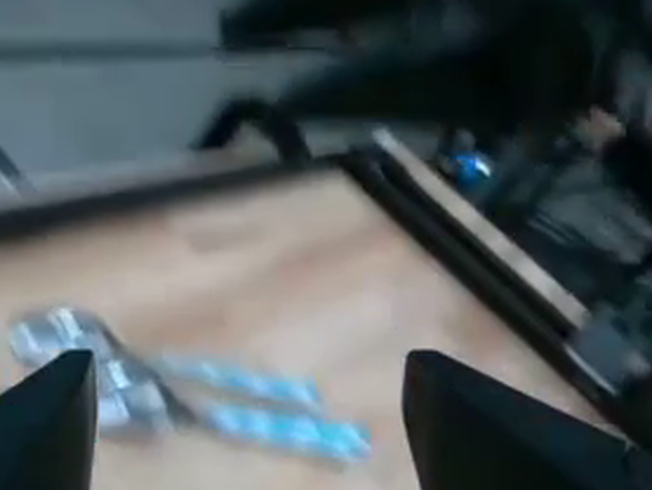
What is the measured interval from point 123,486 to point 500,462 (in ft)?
1.041

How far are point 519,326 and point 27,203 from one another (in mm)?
493

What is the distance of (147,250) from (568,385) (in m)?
0.427

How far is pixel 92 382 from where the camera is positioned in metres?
0.097

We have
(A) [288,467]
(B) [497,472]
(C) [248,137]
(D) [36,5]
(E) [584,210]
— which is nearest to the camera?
(B) [497,472]

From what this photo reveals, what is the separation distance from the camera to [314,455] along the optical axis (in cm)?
46.5

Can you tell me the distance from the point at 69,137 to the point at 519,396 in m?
2.150

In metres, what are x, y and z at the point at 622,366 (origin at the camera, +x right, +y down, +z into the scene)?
(0.275, 0.116, 0.788)

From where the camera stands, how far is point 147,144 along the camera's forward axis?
2.321 m

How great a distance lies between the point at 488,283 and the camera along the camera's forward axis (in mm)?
779

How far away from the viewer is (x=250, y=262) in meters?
0.581

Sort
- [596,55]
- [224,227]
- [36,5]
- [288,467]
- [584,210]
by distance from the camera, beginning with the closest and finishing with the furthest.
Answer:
[596,55]
[288,467]
[224,227]
[36,5]
[584,210]

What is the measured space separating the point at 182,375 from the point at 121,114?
2057 millimetres

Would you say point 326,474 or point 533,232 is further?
point 533,232

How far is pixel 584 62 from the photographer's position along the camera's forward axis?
207 millimetres

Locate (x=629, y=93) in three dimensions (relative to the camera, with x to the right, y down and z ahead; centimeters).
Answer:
(7.4, -3.8, 20.7)

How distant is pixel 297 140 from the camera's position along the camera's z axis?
27.92 inches

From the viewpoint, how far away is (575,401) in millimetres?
729

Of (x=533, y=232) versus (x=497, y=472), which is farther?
(x=533, y=232)

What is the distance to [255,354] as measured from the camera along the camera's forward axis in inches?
19.77

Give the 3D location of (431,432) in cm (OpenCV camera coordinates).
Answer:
(1.3, 2.4, 10.0)

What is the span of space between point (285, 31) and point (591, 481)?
0.660ft
